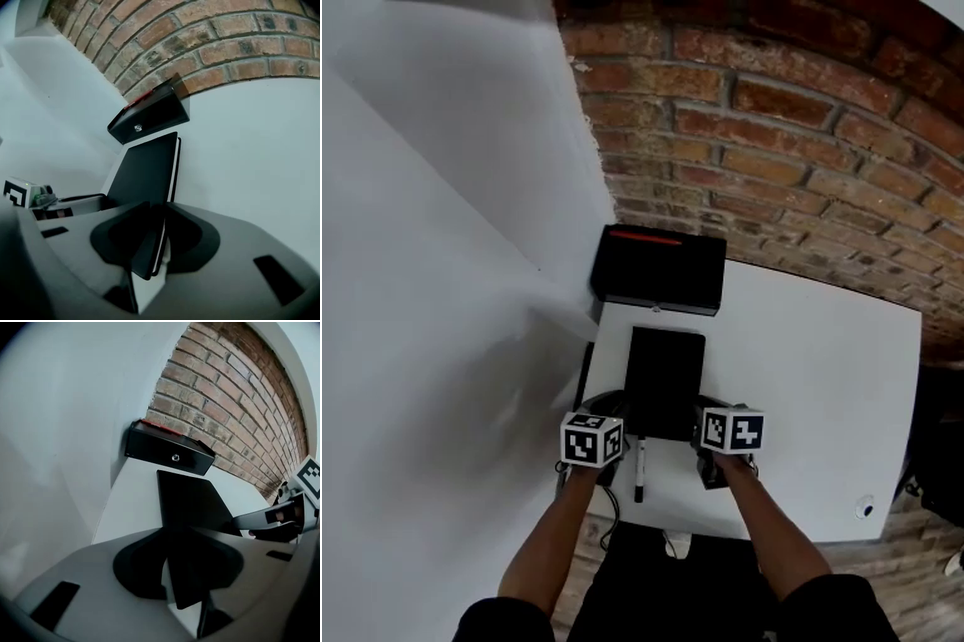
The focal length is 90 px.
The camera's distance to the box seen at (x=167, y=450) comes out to 21.9 centimeters.
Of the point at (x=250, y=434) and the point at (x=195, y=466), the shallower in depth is the point at (x=195, y=466).
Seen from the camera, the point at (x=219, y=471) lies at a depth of 39.4 centimeters.
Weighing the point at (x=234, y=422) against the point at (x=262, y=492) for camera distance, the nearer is the point at (x=234, y=422).
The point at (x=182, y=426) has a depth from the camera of 31.0 centimeters.
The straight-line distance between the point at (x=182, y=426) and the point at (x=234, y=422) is 22.7 centimeters.
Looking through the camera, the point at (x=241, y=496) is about 28.2 centimeters away.
